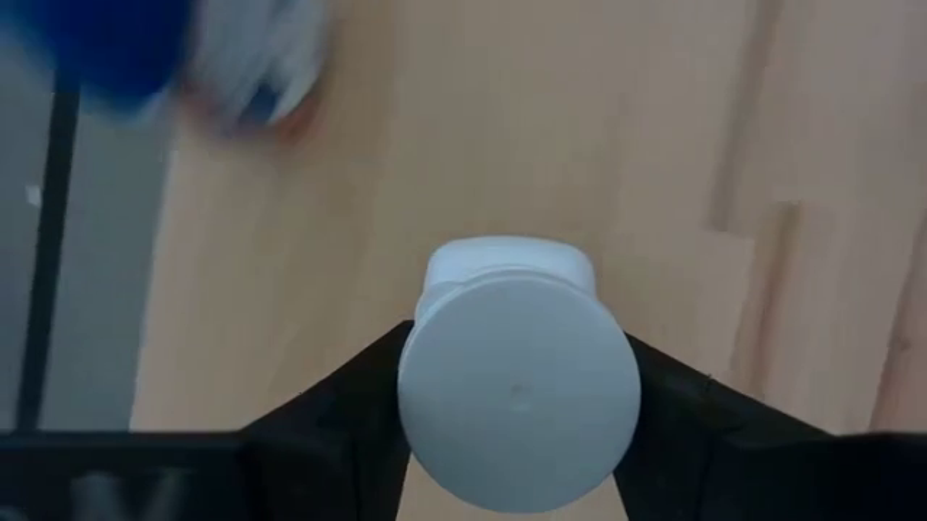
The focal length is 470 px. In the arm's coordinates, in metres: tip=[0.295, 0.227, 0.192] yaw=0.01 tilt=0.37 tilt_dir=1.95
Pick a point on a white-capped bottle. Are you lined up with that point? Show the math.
White-capped bottle: at (517, 375)
Where the gripper would land: (509, 346)
Gap right in the image ≈ 0.003 m
Gap up in the image ≈ 0.001 m
Image right, in the arm's axes = (cos(yaw), sin(yaw)) = (cos(0.01), sin(0.01)) = (1.000, 0.010)
Image up, in the arm's axes = (-sin(yaw), cos(yaw)) = (-0.010, 1.000)
Move = gap right × image right + gap up × image up = 0.003 × (1.000, 0.010) + 0.001 × (-0.010, 1.000) = (0.003, 0.001) m
Goal = tip + move = (0.295, 0.227) + (0.003, 0.001) = (0.298, 0.228) m
Distance to move = √(0.003² + 0.001²) = 0.003 m
Lined up (within 0.02 m)? 0.003 < 0.02, so yes
